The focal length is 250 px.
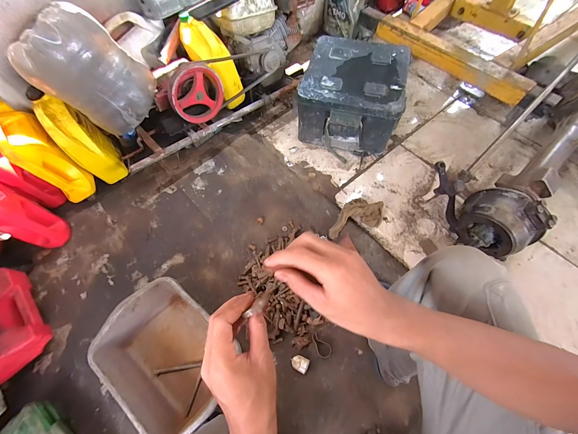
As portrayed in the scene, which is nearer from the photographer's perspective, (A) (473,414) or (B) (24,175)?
(A) (473,414)

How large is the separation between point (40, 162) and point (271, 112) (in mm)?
850

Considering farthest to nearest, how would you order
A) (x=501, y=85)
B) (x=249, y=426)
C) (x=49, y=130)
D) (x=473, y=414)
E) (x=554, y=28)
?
(x=554, y=28) → (x=501, y=85) → (x=49, y=130) → (x=473, y=414) → (x=249, y=426)

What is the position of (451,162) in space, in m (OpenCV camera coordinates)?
(0.644, -0.215, 1.004)

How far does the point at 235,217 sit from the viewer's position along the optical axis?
0.913 meters

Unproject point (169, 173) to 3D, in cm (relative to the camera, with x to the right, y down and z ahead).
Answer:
(-47.5, -17.2, 101.4)

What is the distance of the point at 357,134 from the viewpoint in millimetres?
986

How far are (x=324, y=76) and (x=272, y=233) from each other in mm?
599

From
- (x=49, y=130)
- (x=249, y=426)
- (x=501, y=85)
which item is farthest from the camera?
(x=501, y=85)

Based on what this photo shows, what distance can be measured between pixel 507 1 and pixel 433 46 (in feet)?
1.098

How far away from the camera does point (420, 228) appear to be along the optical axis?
889mm

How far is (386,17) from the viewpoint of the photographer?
117.2 centimetres

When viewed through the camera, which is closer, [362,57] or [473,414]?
[473,414]

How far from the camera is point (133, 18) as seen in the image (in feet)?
2.674

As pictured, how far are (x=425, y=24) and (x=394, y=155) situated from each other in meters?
0.632

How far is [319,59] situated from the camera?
98.0 centimetres

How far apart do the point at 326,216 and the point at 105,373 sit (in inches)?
29.37

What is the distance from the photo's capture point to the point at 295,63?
4.180ft

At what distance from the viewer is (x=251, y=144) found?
1.057m

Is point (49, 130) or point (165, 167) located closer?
point (49, 130)

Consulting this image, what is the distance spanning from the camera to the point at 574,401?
22.9cm

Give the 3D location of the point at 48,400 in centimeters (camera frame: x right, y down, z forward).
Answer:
(-63.3, 48.3, 67.0)

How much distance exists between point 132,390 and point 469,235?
1.007 m
